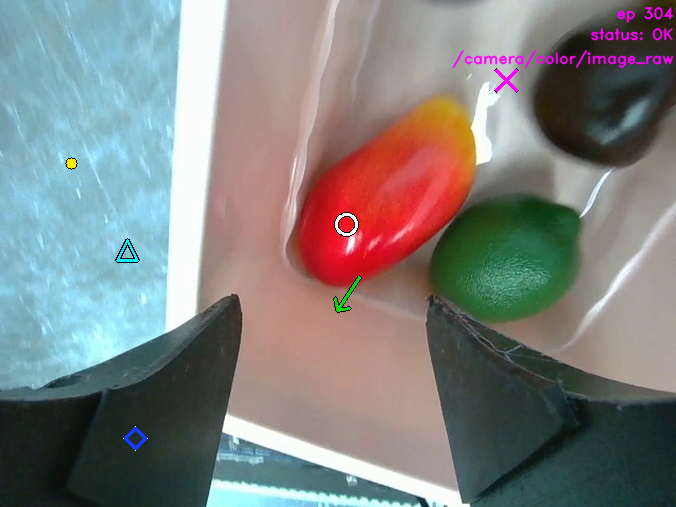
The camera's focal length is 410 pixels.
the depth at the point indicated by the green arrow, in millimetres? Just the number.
242

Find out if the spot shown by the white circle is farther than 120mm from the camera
Yes

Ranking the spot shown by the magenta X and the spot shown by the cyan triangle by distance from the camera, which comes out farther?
spot shown by the cyan triangle

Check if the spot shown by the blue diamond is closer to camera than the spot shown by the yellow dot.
Yes

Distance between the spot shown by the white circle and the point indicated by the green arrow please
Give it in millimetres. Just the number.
58

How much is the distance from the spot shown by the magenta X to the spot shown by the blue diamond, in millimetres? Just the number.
231

